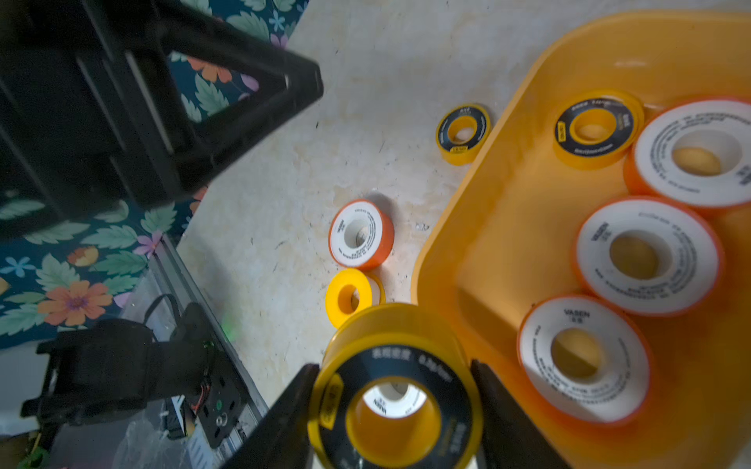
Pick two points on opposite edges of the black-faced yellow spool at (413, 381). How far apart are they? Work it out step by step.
Physical size: about 4.6 cm
Opposite edges: (315, 381), (475, 381)
Size in the image = 475 - 315 = 160 px
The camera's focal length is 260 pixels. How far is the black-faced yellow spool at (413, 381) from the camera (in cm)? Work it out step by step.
Distance from the camera = focal length * physical size / size in the image = 260 * 4.6 / 160 = 7.5 cm
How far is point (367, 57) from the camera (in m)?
0.372
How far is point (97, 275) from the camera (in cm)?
48.1
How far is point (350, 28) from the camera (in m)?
0.412
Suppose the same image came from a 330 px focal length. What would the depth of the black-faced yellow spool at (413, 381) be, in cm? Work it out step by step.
Distance from the camera = focal length * physical size / size in the image = 330 * 4.6 / 160 = 9.5 cm
